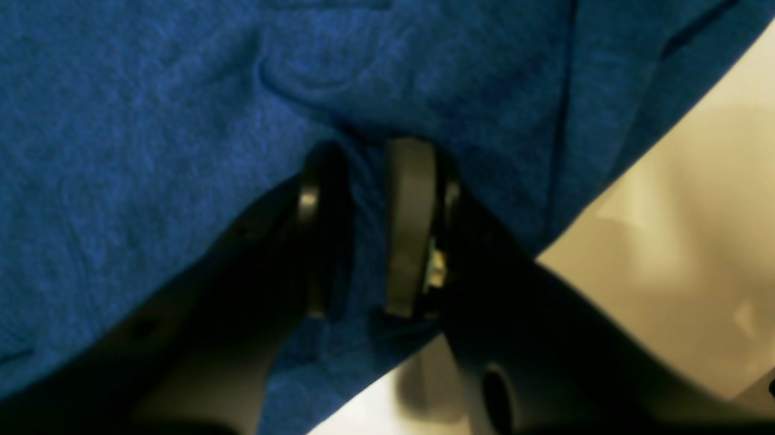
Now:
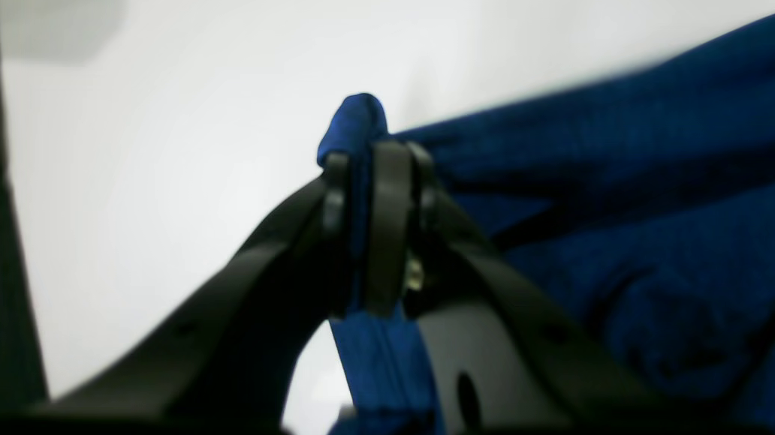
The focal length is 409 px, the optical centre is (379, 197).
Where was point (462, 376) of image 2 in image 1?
on the gripper
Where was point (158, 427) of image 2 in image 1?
on the gripper
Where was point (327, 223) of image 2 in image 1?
on the gripper
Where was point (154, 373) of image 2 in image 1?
on the gripper
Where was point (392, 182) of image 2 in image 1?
moved
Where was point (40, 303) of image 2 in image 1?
out of view
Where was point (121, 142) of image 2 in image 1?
out of view
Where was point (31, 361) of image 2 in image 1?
out of view
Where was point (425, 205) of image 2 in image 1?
on the gripper
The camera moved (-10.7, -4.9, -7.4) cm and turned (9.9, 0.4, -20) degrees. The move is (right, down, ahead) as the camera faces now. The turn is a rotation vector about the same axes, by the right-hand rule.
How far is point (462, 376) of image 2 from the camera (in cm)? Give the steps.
In image 1: it moves with the camera, so can't triangulate
Depth by eye: about 8.1 cm
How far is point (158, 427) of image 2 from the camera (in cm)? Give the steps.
In image 1: it moves with the camera, so can't triangulate
Depth by eye: about 4.0 cm
